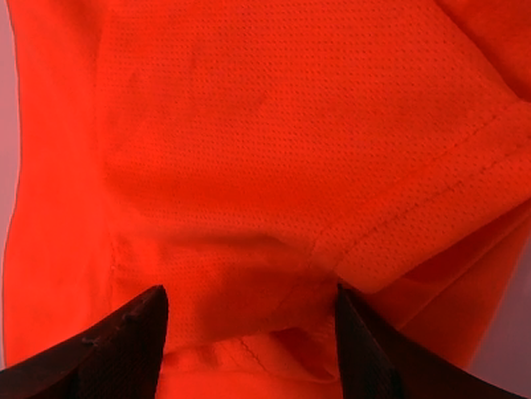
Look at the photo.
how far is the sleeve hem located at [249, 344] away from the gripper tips That's about 2 centimetres.
